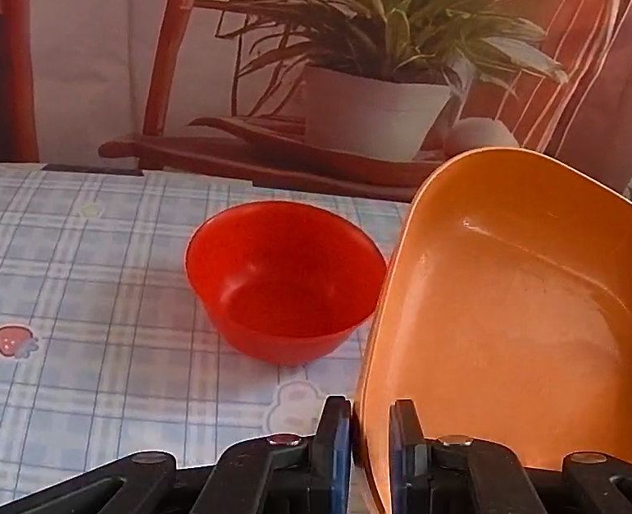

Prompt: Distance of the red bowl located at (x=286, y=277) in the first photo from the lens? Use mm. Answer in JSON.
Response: {"answer_mm": 404}

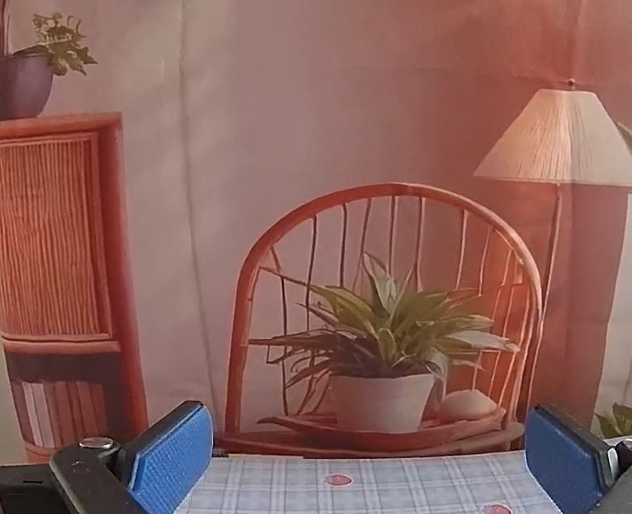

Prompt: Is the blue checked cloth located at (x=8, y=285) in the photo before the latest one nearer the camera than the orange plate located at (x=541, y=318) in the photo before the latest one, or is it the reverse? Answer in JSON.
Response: {"answer": "orange plate"}

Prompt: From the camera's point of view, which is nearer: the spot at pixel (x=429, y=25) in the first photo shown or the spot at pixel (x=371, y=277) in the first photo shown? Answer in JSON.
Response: {"answer": "spot at pixel (x=371, y=277) in the first photo shown"}

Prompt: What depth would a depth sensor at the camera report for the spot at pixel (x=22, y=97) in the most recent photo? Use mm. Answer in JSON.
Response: {"answer_mm": 696}

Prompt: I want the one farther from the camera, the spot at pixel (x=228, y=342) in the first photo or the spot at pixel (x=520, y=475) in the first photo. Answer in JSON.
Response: {"answer": "spot at pixel (x=228, y=342) in the first photo"}

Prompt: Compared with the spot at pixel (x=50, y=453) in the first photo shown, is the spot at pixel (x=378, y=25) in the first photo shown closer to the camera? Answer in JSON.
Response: {"answer": false}

